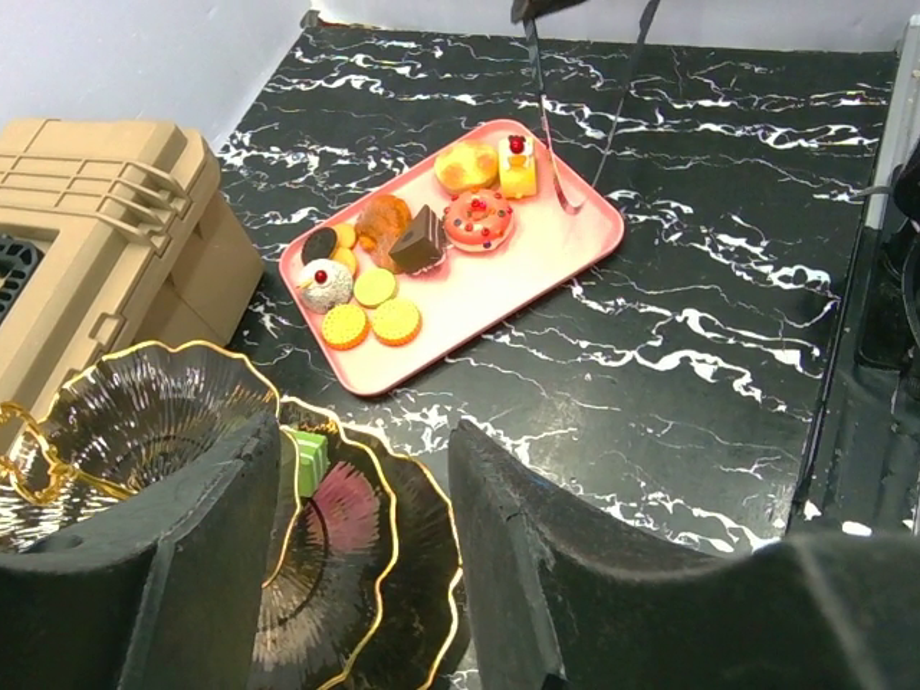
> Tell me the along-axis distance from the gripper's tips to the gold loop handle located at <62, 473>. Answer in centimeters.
~6.2 cm.
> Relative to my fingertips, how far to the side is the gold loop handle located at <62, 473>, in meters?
Left 0.146 m.
